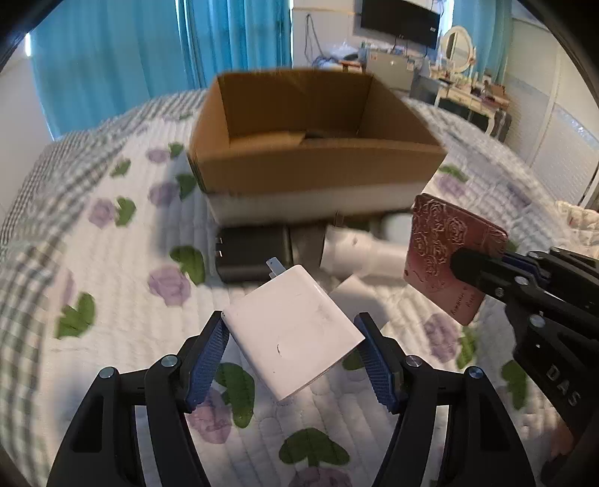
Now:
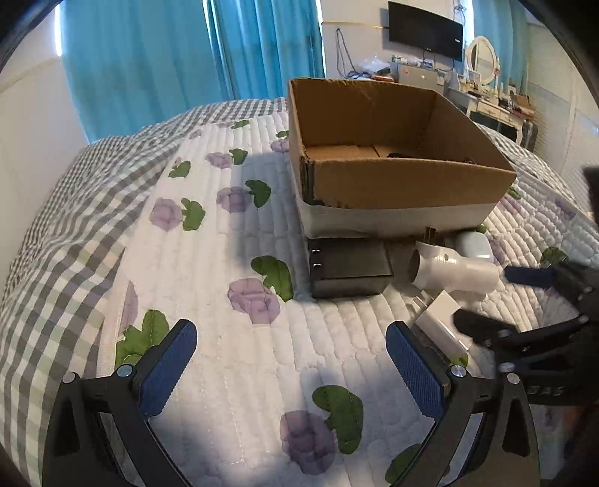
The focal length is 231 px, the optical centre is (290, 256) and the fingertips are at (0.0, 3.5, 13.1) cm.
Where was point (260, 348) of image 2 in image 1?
[170, 327]
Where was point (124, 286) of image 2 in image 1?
[64, 275]
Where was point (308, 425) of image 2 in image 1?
[207, 397]
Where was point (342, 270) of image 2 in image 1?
[243, 257]
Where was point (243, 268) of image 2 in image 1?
[162, 257]
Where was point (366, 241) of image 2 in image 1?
[269, 228]
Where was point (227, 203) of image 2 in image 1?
[156, 197]
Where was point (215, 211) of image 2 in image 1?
[145, 206]
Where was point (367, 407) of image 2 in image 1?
[258, 385]
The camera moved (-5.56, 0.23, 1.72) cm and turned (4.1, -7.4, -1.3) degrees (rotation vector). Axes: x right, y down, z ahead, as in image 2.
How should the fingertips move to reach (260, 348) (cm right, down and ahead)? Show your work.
Match in image 1: (170, 327)
Lens distortion: too large to triangulate
Depth by eye ≈ 15.2 cm
Right of the camera ≈ -2.1 cm
Down from the camera ≈ 6.5 cm
From the fingertips = (right, down, depth) - fingertips = (-2.1, 6.5, 15.2) - (0.0, 3.5, 13.1) = (-2.1, 3.0, 2.1) cm
Between the fingers? no
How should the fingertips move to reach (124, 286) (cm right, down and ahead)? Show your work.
Match in image 1: (64, 275)
Lens distortion: too large to triangulate
Depth by eye ≈ 11.3 cm
Right of the camera ≈ -10.1 cm
Down from the camera ≈ 1.8 cm
From the fingertips = (right, down, depth) - fingertips = (-10.1, 1.8, 11.3) - (0.0, 3.5, 13.1) = (-10.1, -1.7, -1.8) cm
Between the fingers? no
